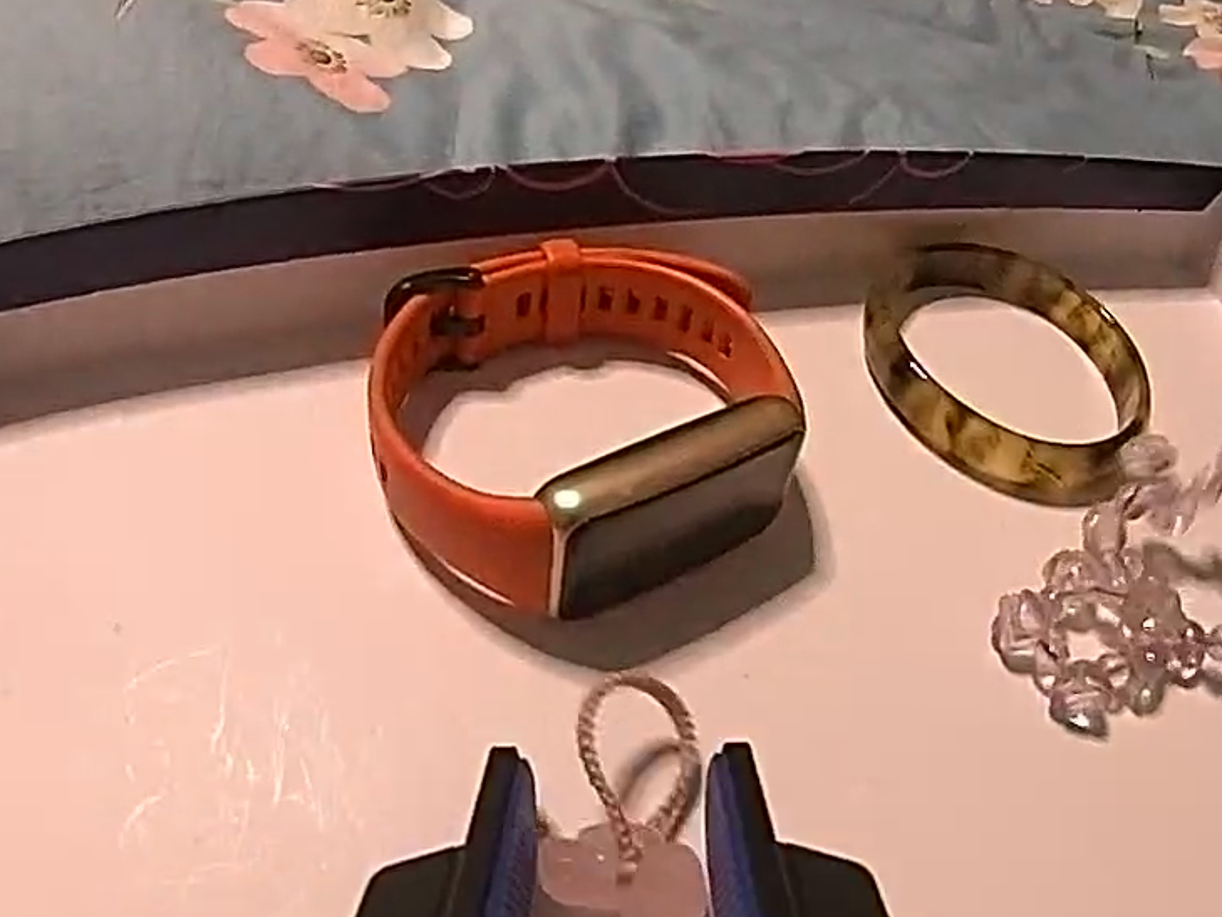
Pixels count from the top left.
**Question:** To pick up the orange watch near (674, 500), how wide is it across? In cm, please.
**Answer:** 6.4 cm

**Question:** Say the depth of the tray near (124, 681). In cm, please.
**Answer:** 13.3 cm

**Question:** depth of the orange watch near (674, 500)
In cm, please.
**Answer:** 13.9 cm

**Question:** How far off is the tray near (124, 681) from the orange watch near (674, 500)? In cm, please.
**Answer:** 8.2 cm

